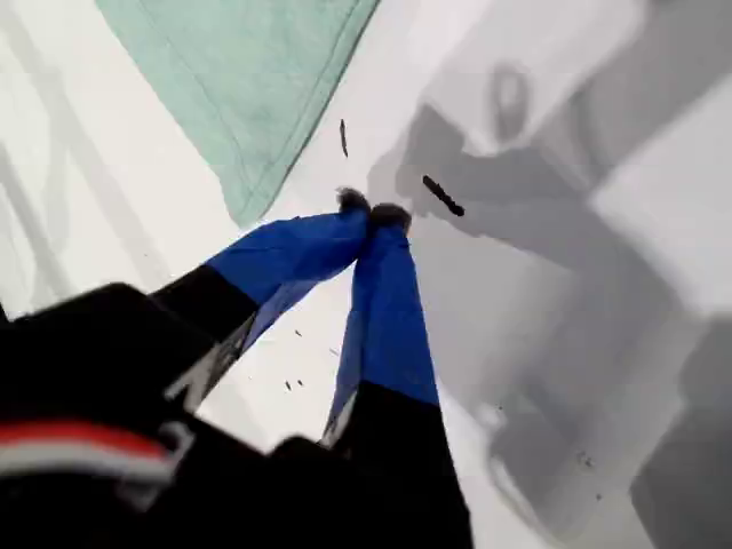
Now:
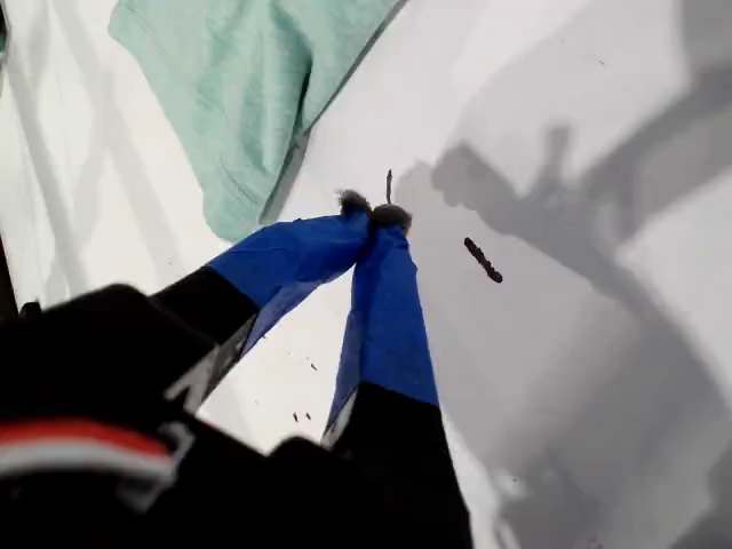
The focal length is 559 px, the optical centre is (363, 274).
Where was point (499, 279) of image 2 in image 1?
[461, 213]
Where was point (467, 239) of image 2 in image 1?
[425, 177]
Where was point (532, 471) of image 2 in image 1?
[514, 400]
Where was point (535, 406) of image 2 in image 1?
[509, 336]
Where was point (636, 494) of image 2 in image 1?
[613, 406]
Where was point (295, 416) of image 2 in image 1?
[287, 385]
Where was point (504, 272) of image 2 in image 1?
[462, 208]
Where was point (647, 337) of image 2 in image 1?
[604, 249]
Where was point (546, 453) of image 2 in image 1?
[524, 380]
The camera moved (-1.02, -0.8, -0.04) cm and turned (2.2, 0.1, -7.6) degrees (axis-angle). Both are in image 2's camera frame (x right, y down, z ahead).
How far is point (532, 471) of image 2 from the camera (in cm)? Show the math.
In image 1: (514, 400)
Lens distortion: small
Without the rotation = (514, 400) rotated by (-2.2, -0.1, 7.6) degrees = (495, 442)
Parallax in x = 495 − 532 = -37 px
Pixels from centre = 495 − 363 = 132 px
Depth = (focal length × move right − pixels from centre × move ahead) ÷ parallax = (559 × (-1.02) − 132 × (-0.04)) ÷ (-37) = (-570.18 − (-5.28)) ÷ (-37) = -564.9 ÷ (-37) = 15.3 cm
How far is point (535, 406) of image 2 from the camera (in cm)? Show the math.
In image 1: (509, 336)
Lens distortion: small
Without the rotation = (509, 336) rotated by (-2.2, -0.1, 7.6) degrees = (498, 377)
Parallax in x = 498 − 535 = -37 px
Pixels from centre = 498 − 363 = 135 px
Depth = (focal length × move right − pixels from centre × move ahead) ÷ parallax = (559 × (-1.02) − 135 × (-0.04)) ÷ (-37) = (-570.18 − (-5.4)) ÷ (-37) = -564.78 ÷ (-37) = 15.3 cm
